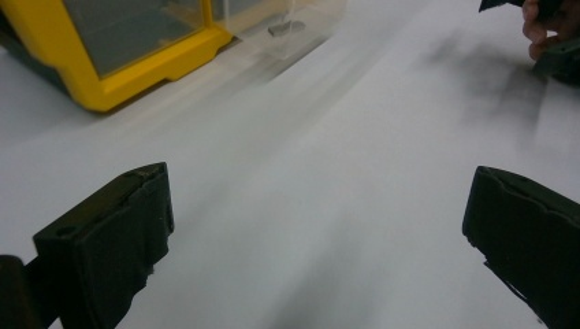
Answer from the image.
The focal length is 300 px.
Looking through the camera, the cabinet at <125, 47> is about 23 centimeters away.
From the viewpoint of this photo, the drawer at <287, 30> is 25 centimeters away.
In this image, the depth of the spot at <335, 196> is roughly 21 centimeters.
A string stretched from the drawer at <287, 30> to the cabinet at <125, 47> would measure 13 centimeters.
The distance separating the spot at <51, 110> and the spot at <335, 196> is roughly 23 centimeters.
